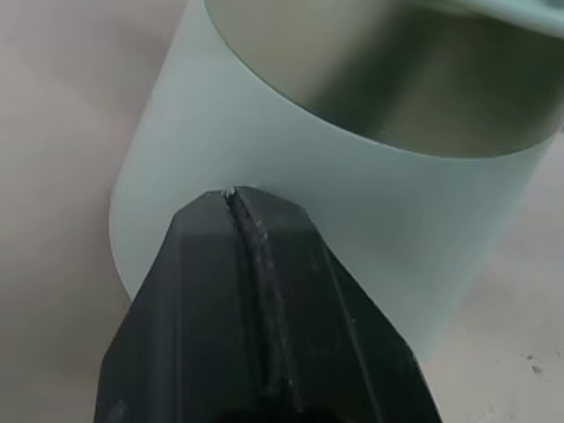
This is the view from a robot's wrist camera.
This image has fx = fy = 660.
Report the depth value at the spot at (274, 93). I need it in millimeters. 95 mm.
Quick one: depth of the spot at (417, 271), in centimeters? 11.4 cm.
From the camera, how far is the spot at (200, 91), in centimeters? 10.3 cm.
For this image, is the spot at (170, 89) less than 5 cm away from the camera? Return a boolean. False
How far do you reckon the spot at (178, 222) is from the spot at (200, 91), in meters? 0.028 m.
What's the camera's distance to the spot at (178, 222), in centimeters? 8.4 cm.
